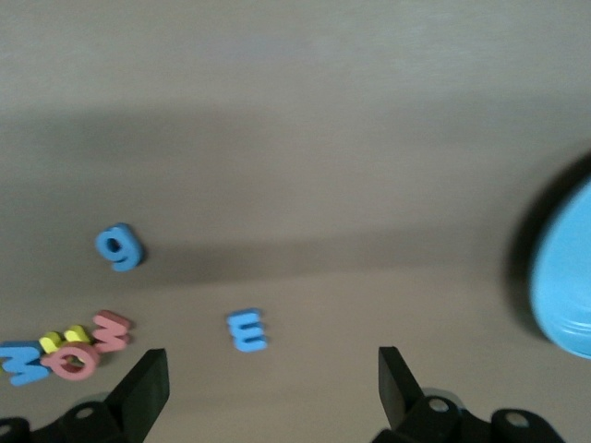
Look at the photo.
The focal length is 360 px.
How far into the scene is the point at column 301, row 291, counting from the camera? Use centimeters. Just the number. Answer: 28.7
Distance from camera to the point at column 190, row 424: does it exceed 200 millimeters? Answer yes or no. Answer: Yes.
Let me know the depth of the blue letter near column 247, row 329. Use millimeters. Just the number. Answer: 289
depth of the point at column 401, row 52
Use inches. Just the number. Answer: 9.1
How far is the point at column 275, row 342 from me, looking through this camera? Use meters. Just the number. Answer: 0.302
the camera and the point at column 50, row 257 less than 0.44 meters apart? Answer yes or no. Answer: Yes.
